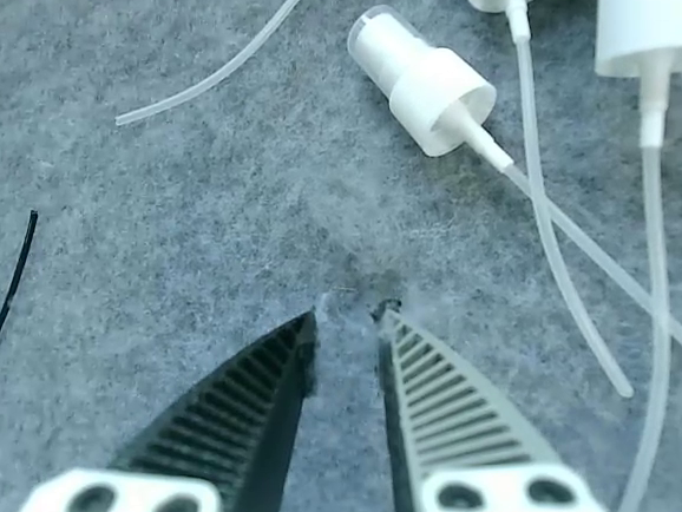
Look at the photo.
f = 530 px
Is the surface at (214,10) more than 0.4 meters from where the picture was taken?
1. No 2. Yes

1

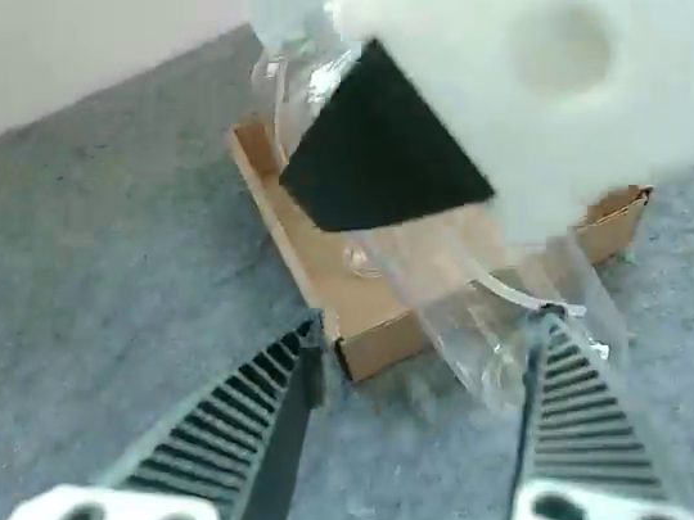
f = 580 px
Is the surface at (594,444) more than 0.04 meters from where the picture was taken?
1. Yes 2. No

1

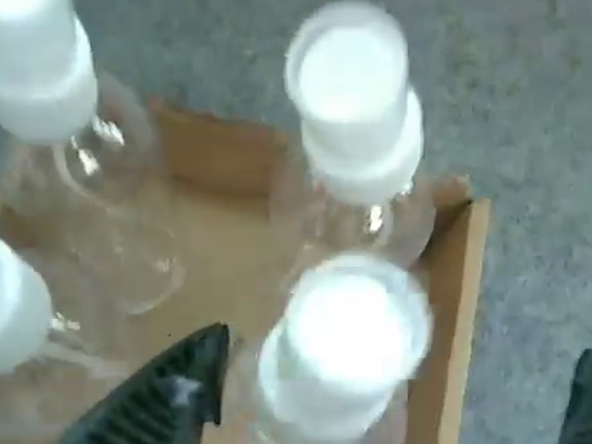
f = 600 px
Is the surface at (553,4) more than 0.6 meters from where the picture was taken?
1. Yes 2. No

2

